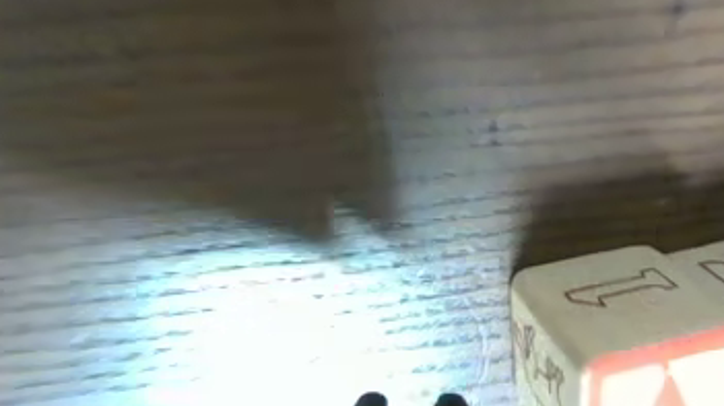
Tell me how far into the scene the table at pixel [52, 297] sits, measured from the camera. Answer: Around 4.3 inches.
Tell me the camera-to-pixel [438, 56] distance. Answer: About 4.2 inches from the camera.
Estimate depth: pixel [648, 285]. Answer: That's 4.5 inches.
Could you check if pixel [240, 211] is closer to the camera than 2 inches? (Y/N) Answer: N
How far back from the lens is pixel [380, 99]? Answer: About 4.3 inches.
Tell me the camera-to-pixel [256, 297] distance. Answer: It's roughly 4.6 inches from the lens.
